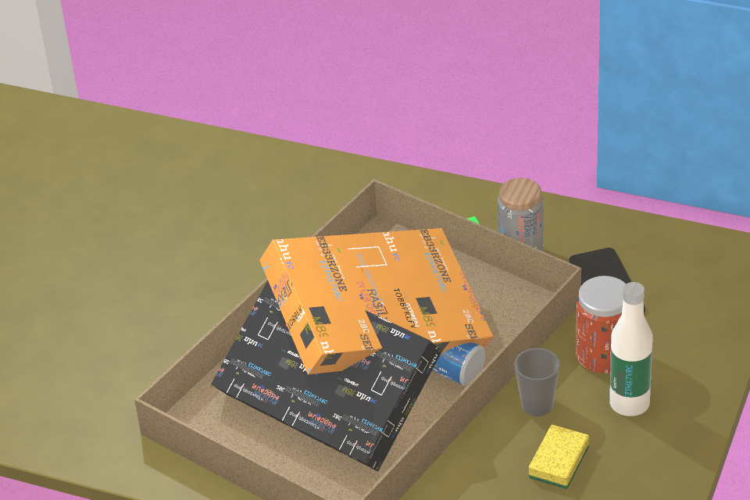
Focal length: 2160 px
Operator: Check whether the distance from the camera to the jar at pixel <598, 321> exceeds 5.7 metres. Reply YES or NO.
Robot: NO
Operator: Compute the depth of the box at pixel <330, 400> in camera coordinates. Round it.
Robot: around 3.2 metres
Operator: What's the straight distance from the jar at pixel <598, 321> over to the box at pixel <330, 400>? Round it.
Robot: around 0.4 metres
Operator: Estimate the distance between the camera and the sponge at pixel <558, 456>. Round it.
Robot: around 3.1 metres
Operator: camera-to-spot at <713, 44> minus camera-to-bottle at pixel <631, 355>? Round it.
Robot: around 1.4 metres
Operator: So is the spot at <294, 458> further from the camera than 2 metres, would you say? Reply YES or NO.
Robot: YES
